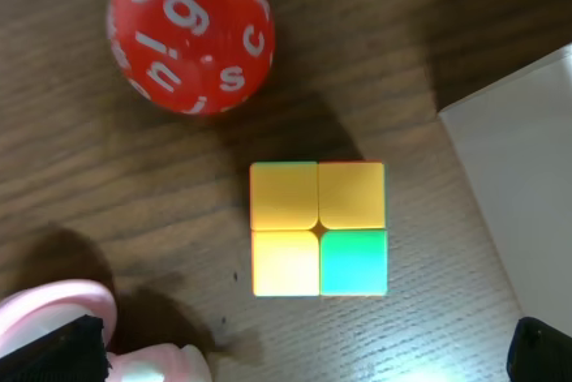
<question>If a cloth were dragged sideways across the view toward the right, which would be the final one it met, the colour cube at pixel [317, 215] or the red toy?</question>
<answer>the colour cube</answer>
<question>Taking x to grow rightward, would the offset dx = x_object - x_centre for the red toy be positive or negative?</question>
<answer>negative</answer>
